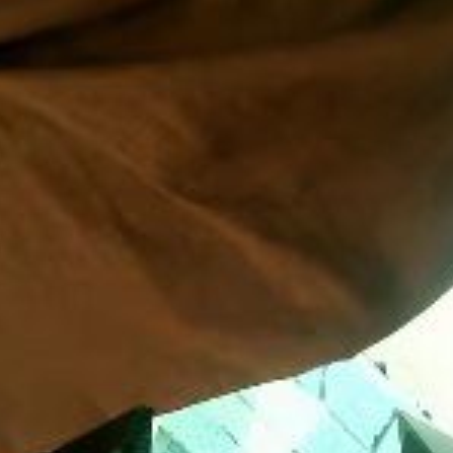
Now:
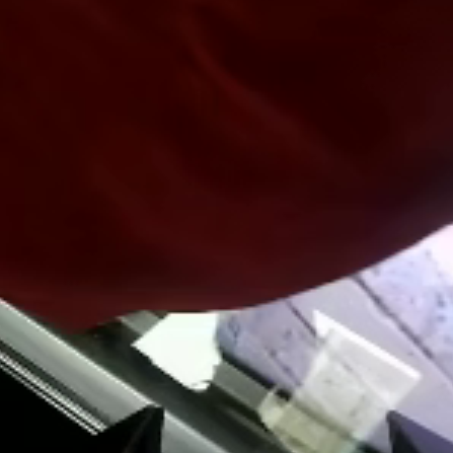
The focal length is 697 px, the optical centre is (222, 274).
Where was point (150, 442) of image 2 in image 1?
on the gripper
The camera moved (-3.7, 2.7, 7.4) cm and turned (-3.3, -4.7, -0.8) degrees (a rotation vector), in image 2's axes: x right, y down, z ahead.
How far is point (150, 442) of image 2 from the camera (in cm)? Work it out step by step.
In image 1: it moves with the camera, so can't triangulate
Depth by eye ≈ 15.4 cm
